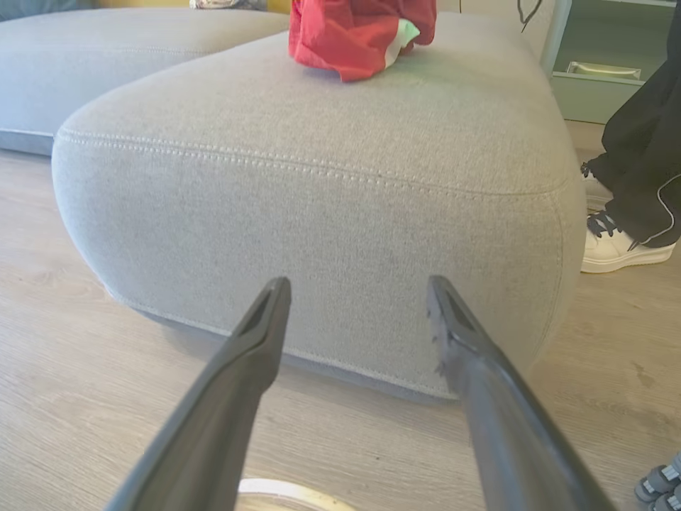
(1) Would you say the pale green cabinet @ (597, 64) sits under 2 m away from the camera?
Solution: Yes.
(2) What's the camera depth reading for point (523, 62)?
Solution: About 0.441 m.
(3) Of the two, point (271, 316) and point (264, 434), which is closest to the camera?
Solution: Point (271, 316).
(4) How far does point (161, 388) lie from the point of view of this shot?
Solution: About 0.498 m.
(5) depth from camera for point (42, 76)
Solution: About 0.821 m.
